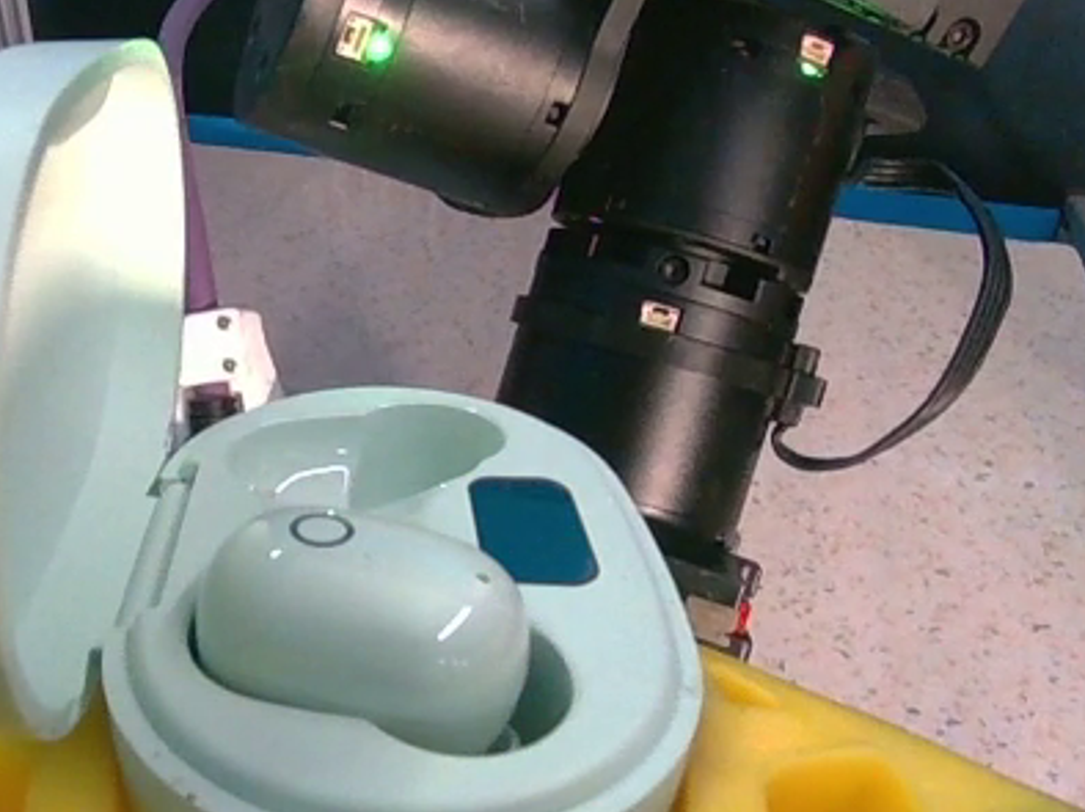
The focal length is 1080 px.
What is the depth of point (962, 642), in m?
0.319
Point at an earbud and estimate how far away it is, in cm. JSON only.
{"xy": [378, 620], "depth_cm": 6.1}
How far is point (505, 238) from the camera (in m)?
0.580
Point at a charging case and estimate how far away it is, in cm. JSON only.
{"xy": [42, 370], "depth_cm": 7.6}
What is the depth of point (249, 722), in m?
0.060
